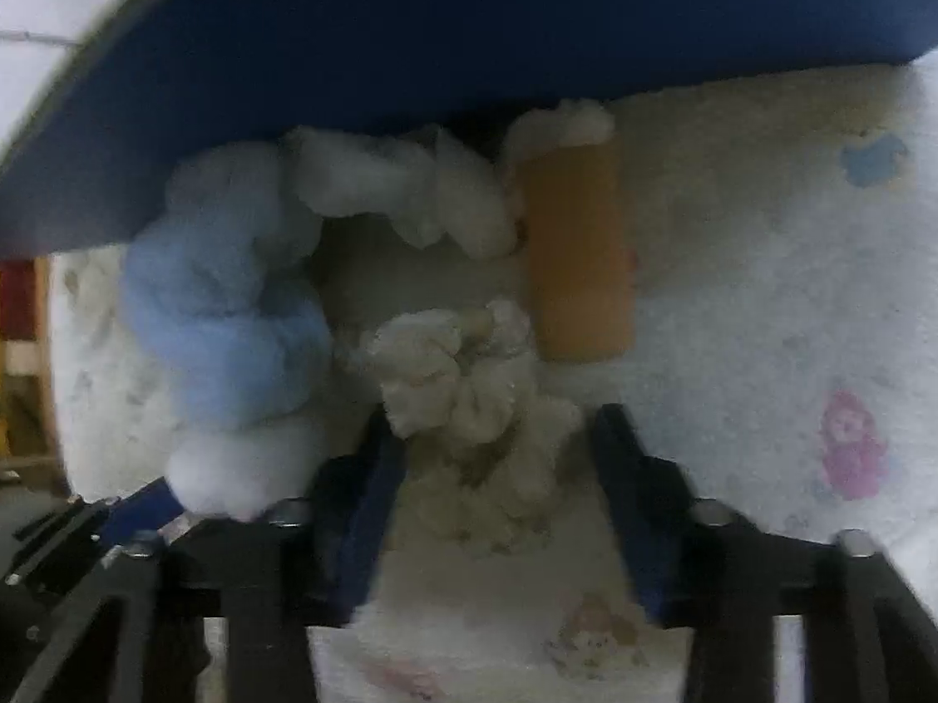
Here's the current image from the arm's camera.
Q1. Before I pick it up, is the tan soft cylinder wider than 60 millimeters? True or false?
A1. false

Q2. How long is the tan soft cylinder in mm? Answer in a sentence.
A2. That's around 53 millimeters.

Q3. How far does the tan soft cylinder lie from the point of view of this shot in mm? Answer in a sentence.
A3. Its depth is about 125 millimeters.

